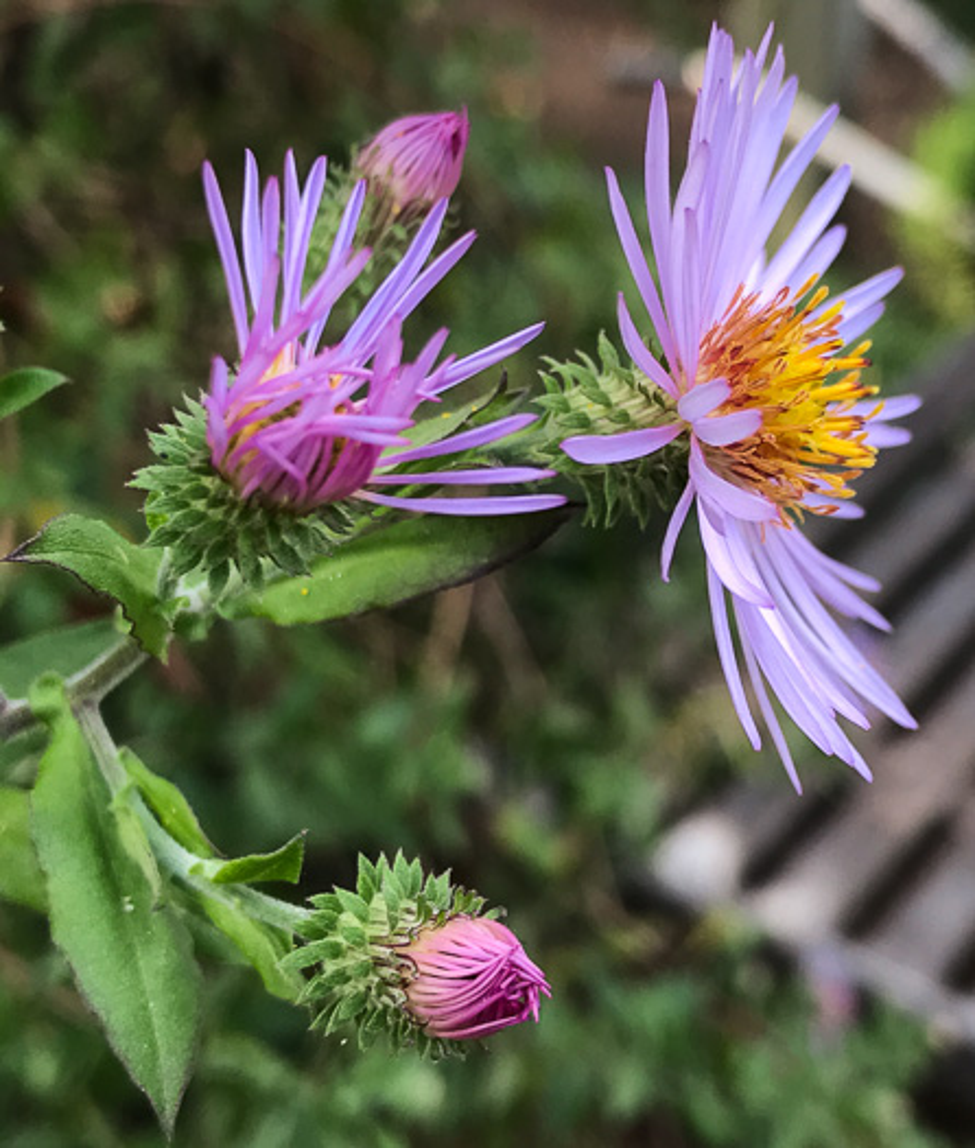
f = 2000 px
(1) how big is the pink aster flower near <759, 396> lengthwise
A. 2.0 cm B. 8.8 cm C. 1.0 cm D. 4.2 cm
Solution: D.
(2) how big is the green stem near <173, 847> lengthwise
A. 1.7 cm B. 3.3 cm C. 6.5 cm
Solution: A.
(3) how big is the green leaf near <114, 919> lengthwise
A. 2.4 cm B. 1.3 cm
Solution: A.
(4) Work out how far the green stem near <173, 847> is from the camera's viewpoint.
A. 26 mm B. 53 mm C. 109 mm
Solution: C.
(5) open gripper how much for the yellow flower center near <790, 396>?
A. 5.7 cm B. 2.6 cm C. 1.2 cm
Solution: C.
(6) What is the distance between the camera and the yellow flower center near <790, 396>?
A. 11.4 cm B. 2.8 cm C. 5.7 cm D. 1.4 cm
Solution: A.
